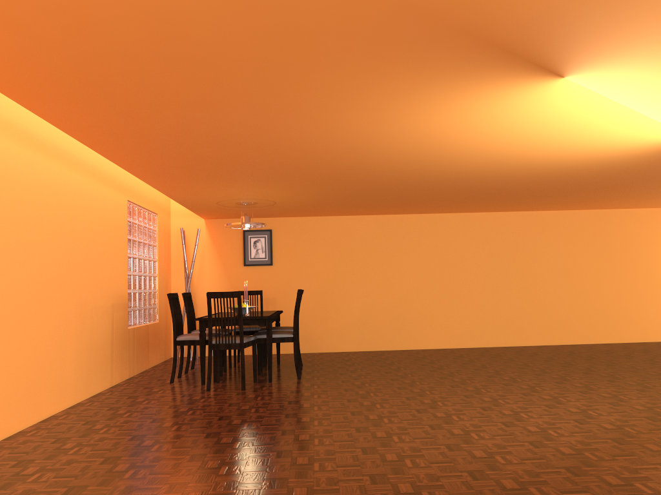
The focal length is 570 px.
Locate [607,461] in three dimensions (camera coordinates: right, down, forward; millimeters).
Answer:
(1235, 953, 2551)

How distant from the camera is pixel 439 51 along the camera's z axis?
87.9 inches

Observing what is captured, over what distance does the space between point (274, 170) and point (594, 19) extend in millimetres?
2745

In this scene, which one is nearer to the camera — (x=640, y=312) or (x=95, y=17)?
(x=95, y=17)

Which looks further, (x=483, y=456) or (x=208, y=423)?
(x=208, y=423)

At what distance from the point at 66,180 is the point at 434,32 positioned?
10.3 feet

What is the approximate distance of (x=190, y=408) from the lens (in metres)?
3.95

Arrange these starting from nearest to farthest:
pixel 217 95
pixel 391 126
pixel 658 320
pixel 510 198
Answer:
pixel 217 95 → pixel 391 126 → pixel 510 198 → pixel 658 320

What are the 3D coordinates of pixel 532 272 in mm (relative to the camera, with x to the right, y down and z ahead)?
(2572, 325, 7299)

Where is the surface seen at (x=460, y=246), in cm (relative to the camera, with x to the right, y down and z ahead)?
(166, -1, 730)

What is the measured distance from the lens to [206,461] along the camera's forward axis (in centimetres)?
273

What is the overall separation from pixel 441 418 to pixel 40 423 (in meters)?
2.51

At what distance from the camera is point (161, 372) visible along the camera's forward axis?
227 inches

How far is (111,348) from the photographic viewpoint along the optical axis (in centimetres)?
502

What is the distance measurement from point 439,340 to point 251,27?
19.1 ft

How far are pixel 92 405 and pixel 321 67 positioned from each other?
311 cm

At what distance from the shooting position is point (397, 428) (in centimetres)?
325

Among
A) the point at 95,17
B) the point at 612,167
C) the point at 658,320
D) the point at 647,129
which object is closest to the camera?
the point at 95,17

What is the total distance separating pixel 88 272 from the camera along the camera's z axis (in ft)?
14.9

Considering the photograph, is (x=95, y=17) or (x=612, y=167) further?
(x=612, y=167)

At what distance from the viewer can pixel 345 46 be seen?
7.08 feet

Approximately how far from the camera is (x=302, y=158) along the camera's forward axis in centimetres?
401

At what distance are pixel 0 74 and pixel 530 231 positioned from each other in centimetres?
637
